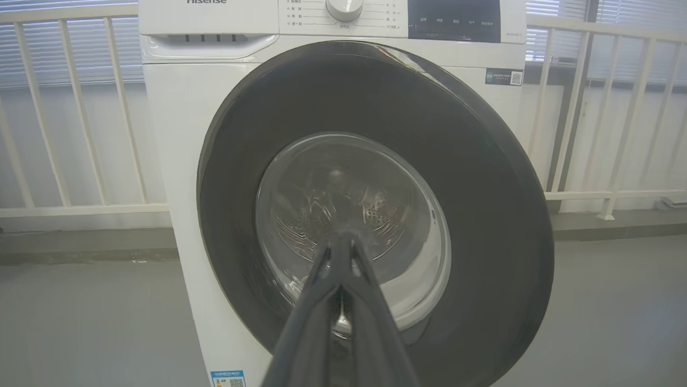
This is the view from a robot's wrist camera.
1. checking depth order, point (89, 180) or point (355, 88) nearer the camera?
Point (355, 88)
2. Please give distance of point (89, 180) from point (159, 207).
About 28.7 centimetres
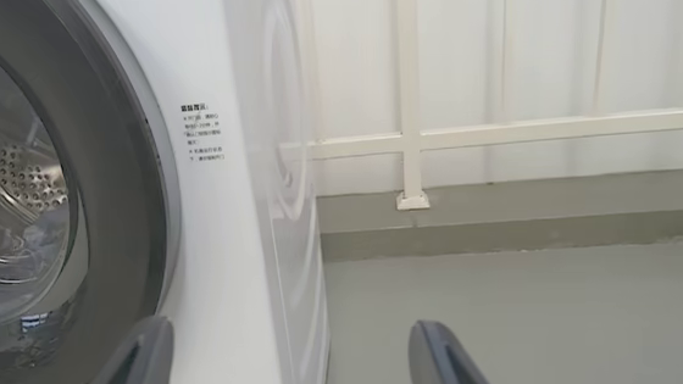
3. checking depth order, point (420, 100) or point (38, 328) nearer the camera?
Point (38, 328)
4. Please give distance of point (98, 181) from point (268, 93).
About 17.7 centimetres
